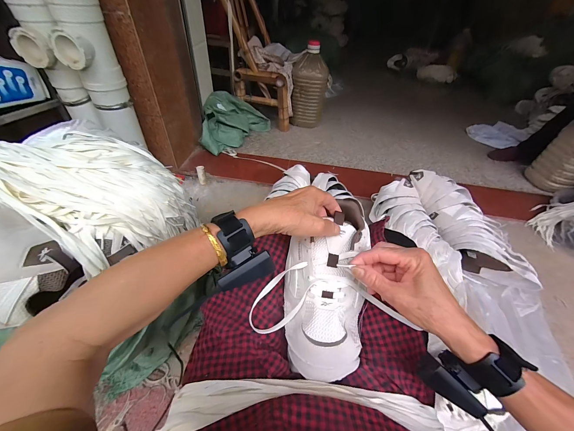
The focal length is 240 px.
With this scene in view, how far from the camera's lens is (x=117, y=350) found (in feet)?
1.51

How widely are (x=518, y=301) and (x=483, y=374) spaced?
773mm

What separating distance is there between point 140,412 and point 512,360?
77.9cm

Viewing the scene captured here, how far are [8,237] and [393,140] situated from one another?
1.52 meters

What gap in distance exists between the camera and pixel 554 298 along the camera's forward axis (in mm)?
811

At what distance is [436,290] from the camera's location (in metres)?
0.26

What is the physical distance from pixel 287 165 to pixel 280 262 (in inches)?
32.31

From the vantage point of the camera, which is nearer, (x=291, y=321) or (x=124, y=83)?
(x=291, y=321)

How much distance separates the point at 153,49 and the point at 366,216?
3.091ft

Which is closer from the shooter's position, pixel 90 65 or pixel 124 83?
pixel 90 65

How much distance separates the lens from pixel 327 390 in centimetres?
31.6

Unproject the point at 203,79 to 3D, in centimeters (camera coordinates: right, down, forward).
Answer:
(-42.4, -68.8, 122.8)

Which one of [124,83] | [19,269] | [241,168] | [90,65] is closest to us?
[19,269]

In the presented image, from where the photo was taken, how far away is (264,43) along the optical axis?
54.17 inches

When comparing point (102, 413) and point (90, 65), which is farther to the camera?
point (90, 65)

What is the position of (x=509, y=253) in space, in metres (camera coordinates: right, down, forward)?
(0.693, 0.118, 0.759)

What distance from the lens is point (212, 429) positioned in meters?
0.26

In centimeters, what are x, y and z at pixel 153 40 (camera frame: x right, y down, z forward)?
(-44.7, -58.2, 80.9)

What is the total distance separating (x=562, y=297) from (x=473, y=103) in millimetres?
1847

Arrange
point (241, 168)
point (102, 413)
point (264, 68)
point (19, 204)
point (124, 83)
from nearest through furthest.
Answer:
point (19, 204) → point (102, 413) → point (124, 83) → point (241, 168) → point (264, 68)

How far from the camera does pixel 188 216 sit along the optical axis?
0.52m

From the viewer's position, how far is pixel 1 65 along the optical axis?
70.4cm

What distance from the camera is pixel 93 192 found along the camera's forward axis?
40.4cm
